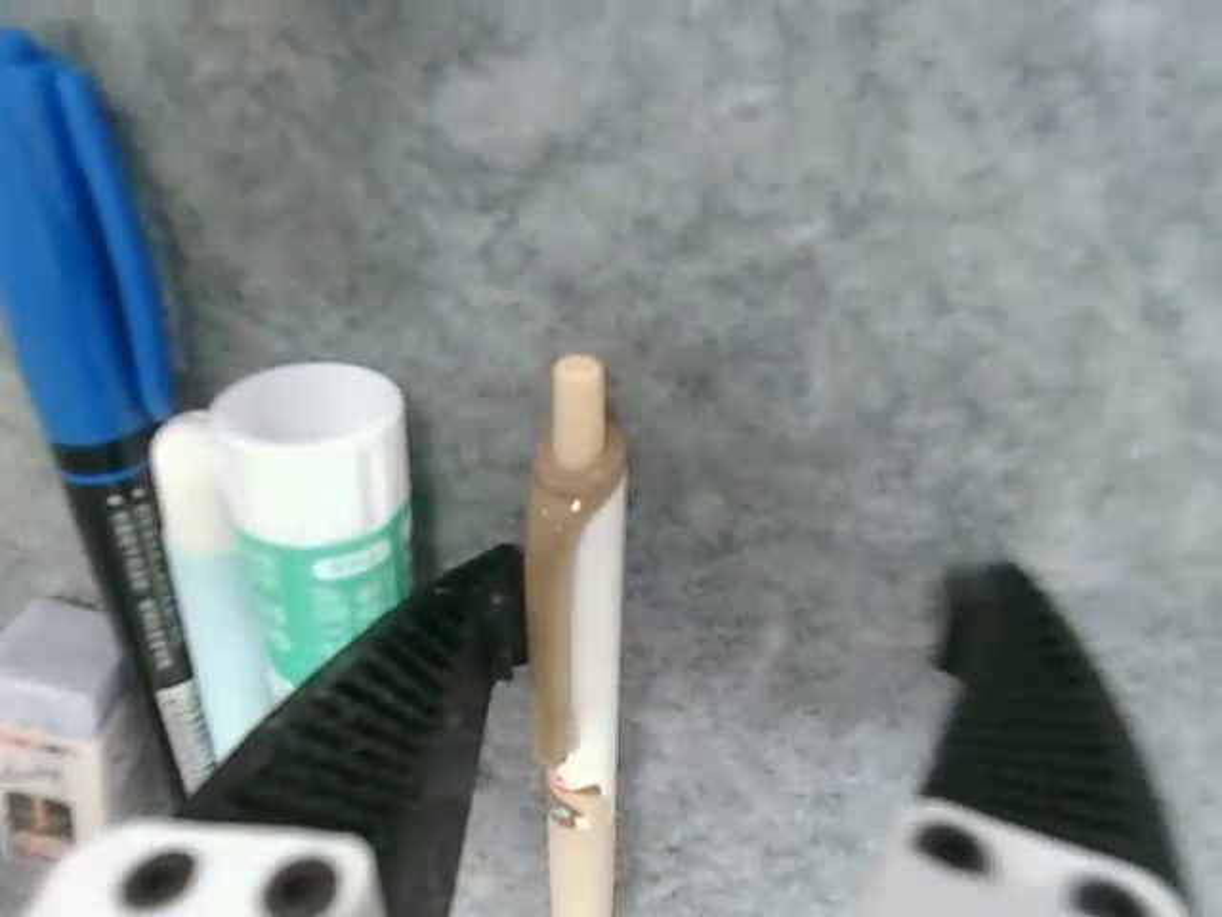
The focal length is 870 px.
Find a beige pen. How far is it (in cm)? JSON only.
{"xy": [573, 631], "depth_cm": 10.5}
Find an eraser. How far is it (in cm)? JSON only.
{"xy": [46, 728], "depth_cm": 11.4}
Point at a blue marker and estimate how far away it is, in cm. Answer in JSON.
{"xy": [86, 285], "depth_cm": 8.7}
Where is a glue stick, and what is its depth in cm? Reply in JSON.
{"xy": [306, 516], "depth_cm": 9.1}
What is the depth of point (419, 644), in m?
0.10
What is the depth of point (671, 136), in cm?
8.1
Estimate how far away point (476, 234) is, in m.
0.09
